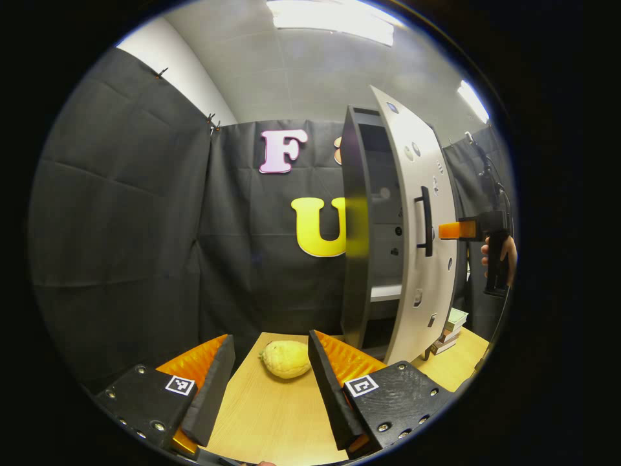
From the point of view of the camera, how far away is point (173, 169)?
2.743 ft

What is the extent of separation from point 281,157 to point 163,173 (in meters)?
0.655

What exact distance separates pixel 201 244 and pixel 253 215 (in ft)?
1.159

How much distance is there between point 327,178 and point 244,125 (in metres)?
0.721

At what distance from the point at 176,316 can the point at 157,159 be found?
0.889 meters

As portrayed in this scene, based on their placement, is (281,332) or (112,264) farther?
(281,332)

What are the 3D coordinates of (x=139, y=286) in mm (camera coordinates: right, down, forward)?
(-680, 254, 596)

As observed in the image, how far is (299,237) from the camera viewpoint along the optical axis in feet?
3.242

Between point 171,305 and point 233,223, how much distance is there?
58.3 cm

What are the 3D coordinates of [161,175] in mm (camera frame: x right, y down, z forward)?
(-688, -319, 752)

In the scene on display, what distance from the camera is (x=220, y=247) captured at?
101.1 cm

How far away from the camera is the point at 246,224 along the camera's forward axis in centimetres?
102.5

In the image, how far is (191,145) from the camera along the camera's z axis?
38.44 inches

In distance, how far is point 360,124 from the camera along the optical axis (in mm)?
613

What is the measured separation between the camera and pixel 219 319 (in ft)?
3.209

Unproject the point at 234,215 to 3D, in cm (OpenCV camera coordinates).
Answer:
(-40.1, -10.5, 103.7)

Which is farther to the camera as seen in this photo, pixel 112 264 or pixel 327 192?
pixel 327 192

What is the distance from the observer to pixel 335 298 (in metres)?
0.961

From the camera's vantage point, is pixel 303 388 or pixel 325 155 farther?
pixel 325 155

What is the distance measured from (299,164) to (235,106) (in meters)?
2.409

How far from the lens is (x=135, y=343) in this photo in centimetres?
48.7
